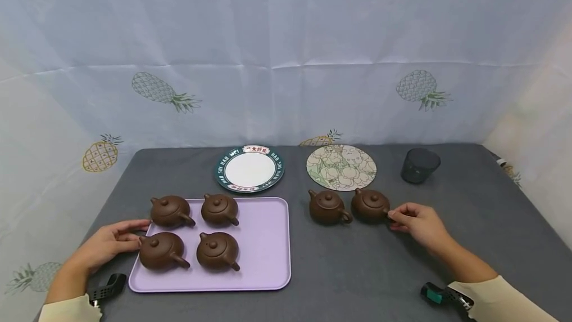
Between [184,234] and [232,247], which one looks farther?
[184,234]

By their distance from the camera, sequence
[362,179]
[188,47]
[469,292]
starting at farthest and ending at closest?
[362,179], [188,47], [469,292]

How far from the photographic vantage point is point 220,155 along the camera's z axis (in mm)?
716

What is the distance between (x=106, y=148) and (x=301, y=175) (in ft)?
1.809

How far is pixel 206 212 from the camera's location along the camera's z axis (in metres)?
0.550

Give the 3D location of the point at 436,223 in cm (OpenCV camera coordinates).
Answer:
(27.4, 12.5, 47.7)

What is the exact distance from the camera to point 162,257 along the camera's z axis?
468mm

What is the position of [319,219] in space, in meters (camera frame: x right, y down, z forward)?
(0.073, 0.140, 0.560)

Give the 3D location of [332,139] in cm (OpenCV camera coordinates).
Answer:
(13.4, -6.9, 75.1)

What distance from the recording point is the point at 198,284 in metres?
0.477

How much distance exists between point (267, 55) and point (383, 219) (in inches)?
17.74

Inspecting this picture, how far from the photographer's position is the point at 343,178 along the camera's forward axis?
664 millimetres

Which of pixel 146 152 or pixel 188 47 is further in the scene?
pixel 146 152

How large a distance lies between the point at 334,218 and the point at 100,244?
45.6 cm

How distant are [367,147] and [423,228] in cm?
32.9

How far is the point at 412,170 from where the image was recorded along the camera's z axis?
0.622 m

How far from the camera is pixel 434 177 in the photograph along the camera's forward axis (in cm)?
66.6

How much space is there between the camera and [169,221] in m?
0.540

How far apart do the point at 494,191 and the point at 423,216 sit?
0.972ft

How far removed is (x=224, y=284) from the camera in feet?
1.556

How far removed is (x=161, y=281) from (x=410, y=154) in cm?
60.6

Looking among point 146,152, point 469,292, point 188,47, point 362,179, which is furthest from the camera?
point 146,152

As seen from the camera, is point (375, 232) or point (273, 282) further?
point (375, 232)
